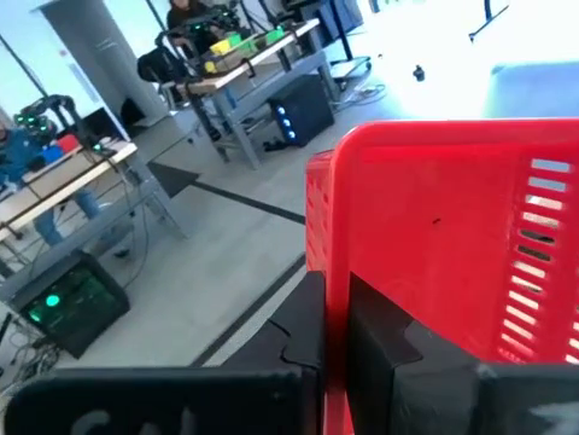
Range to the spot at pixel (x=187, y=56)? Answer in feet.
Approximately 11.8 feet.
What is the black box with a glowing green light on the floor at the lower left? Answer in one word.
Computer
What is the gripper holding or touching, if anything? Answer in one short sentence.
The gripper is holding the edge of a red plastic basket.
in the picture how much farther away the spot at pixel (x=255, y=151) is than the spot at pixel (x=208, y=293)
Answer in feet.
4.2 feet more distance.
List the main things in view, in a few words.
Red basket, black gripper, workbenches, computers, robot arms, people
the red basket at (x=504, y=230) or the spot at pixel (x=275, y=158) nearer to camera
The red basket at (x=504, y=230), by the look of it.
